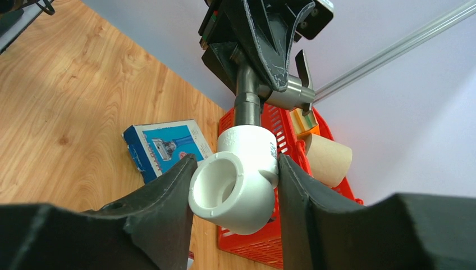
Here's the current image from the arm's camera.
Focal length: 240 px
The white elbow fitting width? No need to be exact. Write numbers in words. Four centimetres
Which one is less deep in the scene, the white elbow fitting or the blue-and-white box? The white elbow fitting
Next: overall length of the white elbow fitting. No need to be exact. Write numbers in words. Six centimetres
